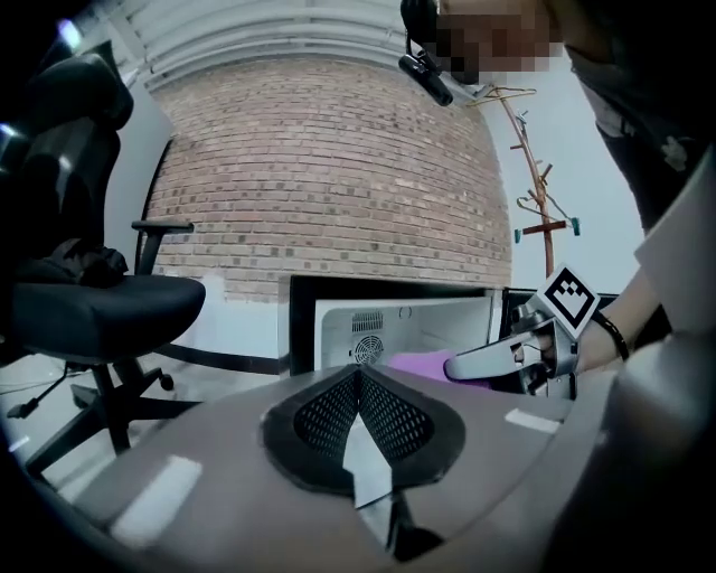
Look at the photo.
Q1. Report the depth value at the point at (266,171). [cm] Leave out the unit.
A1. 74.2

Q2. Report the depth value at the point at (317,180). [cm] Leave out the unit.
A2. 79.5

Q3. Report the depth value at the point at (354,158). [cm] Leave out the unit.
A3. 82.6

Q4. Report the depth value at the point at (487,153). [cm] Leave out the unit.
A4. 103.3

